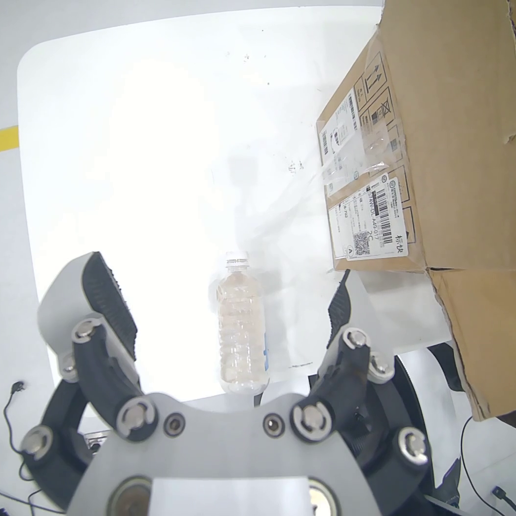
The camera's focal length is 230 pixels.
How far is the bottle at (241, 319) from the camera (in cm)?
27.7
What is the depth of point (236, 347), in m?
0.283
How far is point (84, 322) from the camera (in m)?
0.084
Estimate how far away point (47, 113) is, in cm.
33.8
